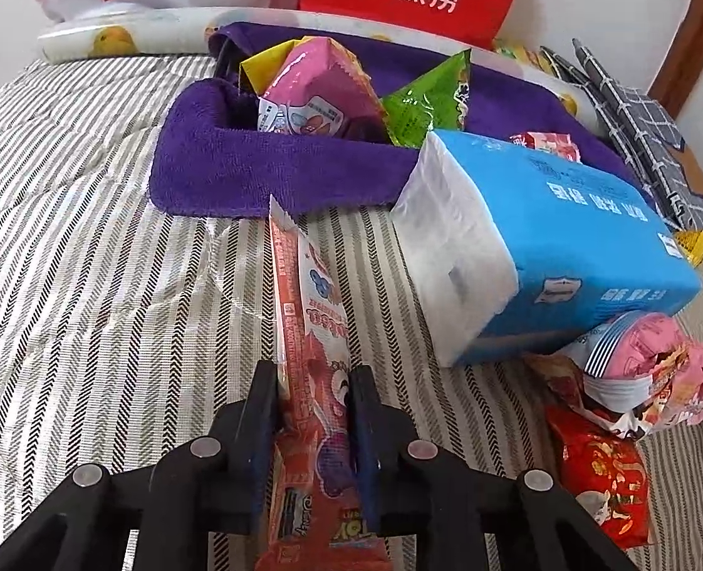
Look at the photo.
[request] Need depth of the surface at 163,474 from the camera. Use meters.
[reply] Approximately 0.059 meters.
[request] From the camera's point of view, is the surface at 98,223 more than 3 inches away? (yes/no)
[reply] yes
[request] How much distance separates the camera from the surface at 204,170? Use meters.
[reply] 0.155 meters or so.
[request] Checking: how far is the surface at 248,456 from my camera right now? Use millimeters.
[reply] Approximately 70 millimeters.
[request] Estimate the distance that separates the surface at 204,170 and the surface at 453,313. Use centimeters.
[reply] Around 11.9 centimeters, point to point.
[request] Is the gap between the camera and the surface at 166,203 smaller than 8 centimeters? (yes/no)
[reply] no
